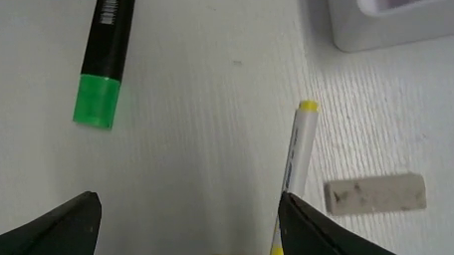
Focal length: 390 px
Depth of the pale beige eraser block near x=385, y=192 from the viewer, in cm? Roughly is fine.
Answer:
23
does the gripper need to shift right to line up with the green-capped highlighter near x=107, y=48
Answer:
No
Robot, how far forward along the gripper's axis is the green-capped highlighter near x=107, y=48 from your fingertips, in cm? Roughly is fine.
Answer:
13
Should the end effector go left or right so it's aligned with the pale beige eraser block near x=385, y=192?
Answer:
right
